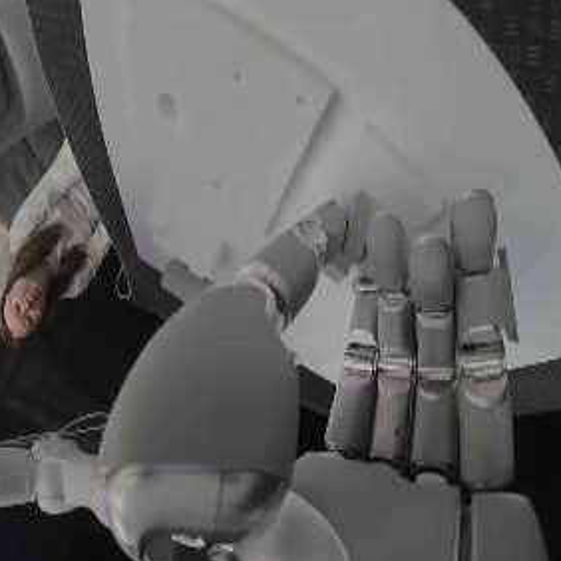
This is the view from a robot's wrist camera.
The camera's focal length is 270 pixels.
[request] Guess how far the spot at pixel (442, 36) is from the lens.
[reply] 0.07 meters.
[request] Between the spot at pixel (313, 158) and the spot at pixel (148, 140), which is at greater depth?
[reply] The spot at pixel (148, 140).
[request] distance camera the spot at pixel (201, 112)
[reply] 0.13 meters.
